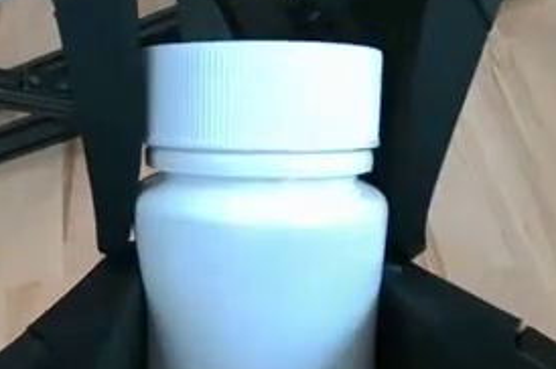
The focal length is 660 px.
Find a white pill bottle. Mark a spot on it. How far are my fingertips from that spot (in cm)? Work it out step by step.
Where the fingertips would meet: at (267, 268), depth ~ 10.9 cm
White pill bottle: at (256, 268), depth ~ 8.1 cm
Forward = object depth - fingertip depth = 8.1 - 10.9 = -2.8 cm
Right of the fingertips ~ -0.4 cm
Down from the fingertips ~ -0.5 cm
Total distance = sqrt(forward**2 + right**2 + down**2) = sqrt((-2.8)**2 + (-0.4)**2 + (-0.5)**2) = 2.9 cm
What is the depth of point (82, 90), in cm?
9.0
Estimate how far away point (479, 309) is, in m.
0.082
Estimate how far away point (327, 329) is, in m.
0.084
